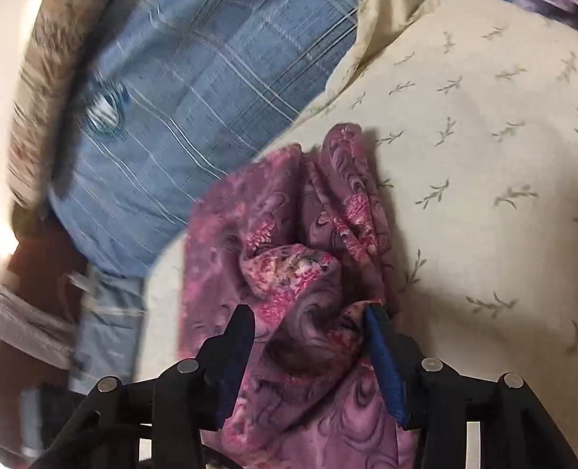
the point at (113,125) depth (from camera):
49 cm
distance between the point at (389,193) and the point at (218,43):
34 cm
the point at (89,232) camera distance:
71 cm
camera depth of the point at (218,43):
35 cm
closer: the point at (447,29) or the point at (517,371):
The point at (517,371)
the point at (545,246) depth from viewpoint:
9 cm
